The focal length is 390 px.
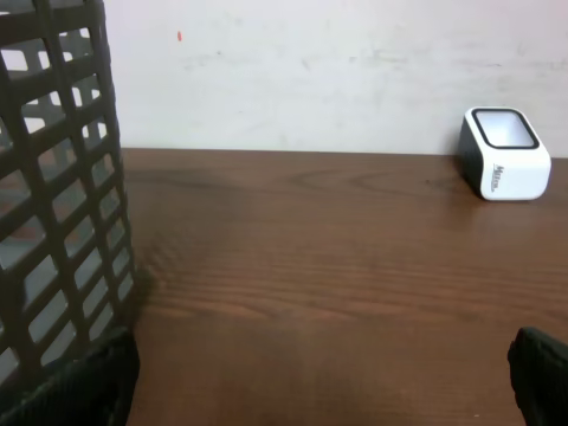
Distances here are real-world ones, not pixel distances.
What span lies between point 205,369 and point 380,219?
253mm

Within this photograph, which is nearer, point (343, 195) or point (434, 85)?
point (343, 195)

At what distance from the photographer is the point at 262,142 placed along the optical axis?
2.025ft

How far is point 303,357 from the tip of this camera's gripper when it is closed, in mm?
208

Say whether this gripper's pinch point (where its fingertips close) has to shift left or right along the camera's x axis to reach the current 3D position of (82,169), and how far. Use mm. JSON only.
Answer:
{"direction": "left", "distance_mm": 115}

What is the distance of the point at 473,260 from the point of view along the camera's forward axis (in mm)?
372

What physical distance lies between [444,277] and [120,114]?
0.527 m

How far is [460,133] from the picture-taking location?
1.728 ft

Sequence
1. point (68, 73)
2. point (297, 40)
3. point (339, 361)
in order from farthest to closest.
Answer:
point (297, 40), point (339, 361), point (68, 73)

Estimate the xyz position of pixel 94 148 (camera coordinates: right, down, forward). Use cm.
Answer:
(-10.5, -3.6, 22.5)

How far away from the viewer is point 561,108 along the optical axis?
0.547 m

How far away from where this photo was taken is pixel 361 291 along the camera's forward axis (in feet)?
1.130

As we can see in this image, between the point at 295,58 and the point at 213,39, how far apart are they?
0.380ft

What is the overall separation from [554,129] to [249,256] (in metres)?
0.523

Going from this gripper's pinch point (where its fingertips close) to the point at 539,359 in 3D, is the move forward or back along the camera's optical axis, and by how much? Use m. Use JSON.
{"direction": "back", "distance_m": 0.021}

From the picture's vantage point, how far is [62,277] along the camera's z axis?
0.681 feet

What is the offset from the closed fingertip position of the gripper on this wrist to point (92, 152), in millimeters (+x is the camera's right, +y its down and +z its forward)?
(-114, -68, 129)

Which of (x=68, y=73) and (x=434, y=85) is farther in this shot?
(x=434, y=85)

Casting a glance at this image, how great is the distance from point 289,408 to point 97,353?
0.202 m

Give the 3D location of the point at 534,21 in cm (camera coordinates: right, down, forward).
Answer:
(34.3, -26.3, 49.2)

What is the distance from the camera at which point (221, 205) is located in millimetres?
480

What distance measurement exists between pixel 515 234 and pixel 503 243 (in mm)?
26

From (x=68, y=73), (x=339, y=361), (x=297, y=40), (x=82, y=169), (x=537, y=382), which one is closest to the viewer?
(x=537, y=382)

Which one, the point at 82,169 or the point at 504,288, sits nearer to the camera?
the point at 82,169

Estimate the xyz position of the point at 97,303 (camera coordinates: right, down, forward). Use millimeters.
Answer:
(-114, 56, 249)

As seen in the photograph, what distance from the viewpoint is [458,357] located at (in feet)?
0.917

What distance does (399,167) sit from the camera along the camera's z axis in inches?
21.86
